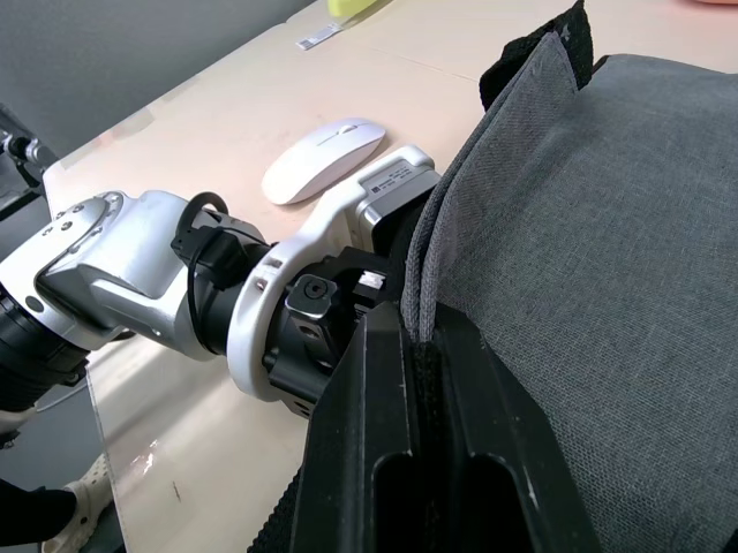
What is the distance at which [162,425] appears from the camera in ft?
0.81

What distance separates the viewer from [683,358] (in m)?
0.10

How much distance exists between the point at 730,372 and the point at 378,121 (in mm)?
332

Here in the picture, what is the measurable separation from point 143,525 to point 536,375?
206 millimetres

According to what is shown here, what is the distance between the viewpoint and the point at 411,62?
1.436ft

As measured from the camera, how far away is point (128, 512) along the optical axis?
219 millimetres

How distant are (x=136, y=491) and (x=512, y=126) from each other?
0.24 m

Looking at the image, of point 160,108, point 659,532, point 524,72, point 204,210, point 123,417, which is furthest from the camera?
point 160,108

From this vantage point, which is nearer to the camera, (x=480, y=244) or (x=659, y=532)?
(x=659, y=532)

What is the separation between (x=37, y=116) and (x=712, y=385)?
75.3 centimetres

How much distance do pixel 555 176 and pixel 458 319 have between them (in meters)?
0.07

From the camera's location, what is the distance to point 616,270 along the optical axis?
11.2 cm

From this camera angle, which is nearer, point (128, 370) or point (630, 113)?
point (630, 113)

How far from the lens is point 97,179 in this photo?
0.51m

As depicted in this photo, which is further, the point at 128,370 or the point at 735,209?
the point at 128,370

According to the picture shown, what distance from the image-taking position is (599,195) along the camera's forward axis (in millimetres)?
124

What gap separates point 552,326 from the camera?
0.10 metres

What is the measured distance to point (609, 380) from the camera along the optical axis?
95 millimetres

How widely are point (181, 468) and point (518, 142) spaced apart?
21.5 cm

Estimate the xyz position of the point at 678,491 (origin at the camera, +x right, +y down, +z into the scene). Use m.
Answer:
(0.058, 0.039, 0.083)

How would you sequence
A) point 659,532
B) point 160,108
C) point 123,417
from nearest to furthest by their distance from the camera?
point 659,532 → point 123,417 → point 160,108

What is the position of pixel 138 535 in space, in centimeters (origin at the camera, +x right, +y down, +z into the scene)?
(-10.7, 12.0, 21.0)

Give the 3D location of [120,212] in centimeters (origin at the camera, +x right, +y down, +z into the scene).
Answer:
(-11.3, -3.0, 20.6)
